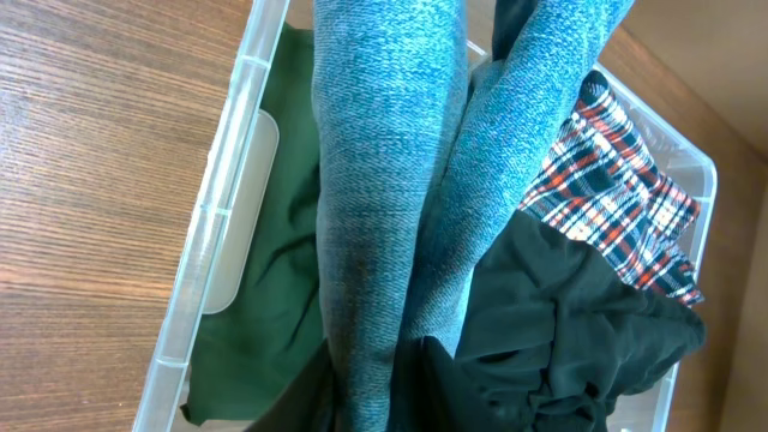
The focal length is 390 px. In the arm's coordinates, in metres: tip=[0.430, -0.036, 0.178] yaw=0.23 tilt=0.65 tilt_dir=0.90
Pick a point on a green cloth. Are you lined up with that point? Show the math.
Green cloth: at (257, 342)
Where the gripper would land if it went straight down: (381, 355)
Offset right in the image ~ -0.002 m
Offset up in the image ~ -0.043 m, ignoring height (the point only appears above the landing spot because of the viewpoint)
Image right, in the arm's axes = (cos(yaw), sin(yaw)) = (cos(0.23), sin(0.23)) = (0.974, 0.228)
Image up, in the arm's axes = (-sin(yaw), cos(yaw)) = (-0.228, 0.974)
Move = offset right * image right + offset up * image up = -0.002 * (0.974, 0.228) + (-0.043) * (-0.228, 0.974) = (0.008, -0.042) m
New position = tip + move = (0.430, -0.036) + (0.008, -0.042) = (0.438, -0.078) m
Distance to move = sqrt(0.008**2 + (-0.042)**2) = 0.043 m
Lined up (within 0.02 m)? 0.043 >= 0.02, so no
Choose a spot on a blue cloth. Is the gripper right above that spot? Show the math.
Blue cloth: at (377, 215)
Where the gripper would land if it went straight down: (381, 355)
Offset right in the image ~ -0.009 m
Offset up in the image ~ 0.035 m
Image right, in the arm's axes = (cos(yaw), sin(yaw)) = (cos(0.23), sin(0.23)) = (0.974, 0.228)
Image up, in the arm's axes = (-sin(yaw), cos(yaw)) = (-0.228, 0.974)
Move = offset right * image right + offset up * image up = -0.009 * (0.974, 0.228) + 0.035 * (-0.228, 0.974) = (-0.017, 0.032) m
New position = tip + move = (0.430, -0.036) + (-0.017, 0.032) = (0.413, -0.004) m
Distance to move = sqrt((-0.017)**2 + 0.032**2) = 0.036 m
Lined up (within 0.02 m)? 0.036 >= 0.02, so no
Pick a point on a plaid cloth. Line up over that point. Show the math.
Plaid cloth: at (601, 193)
Where the gripper would land if it went straight down: (381, 355)
Offset right in the image ~ 0.199 m
Offset up in the image ~ 0.039 m
Image right, in the arm's axes = (cos(yaw), sin(yaw)) = (cos(0.23), sin(0.23)) = (0.974, 0.228)
Image up, in the arm's axes = (-sin(yaw), cos(yaw)) = (-0.228, 0.974)
Move = offset right * image right + offset up * image up = 0.199 * (0.974, 0.228) + 0.039 * (-0.228, 0.974) = (0.185, 0.083) m
New position = tip + move = (0.430, -0.036) + (0.185, 0.083) = (0.615, 0.047) m
Distance to move = sqrt(0.185**2 + 0.083**2) = 0.203 m
Lined up already (within 0.02 m)? 0.203 >= 0.02, so no
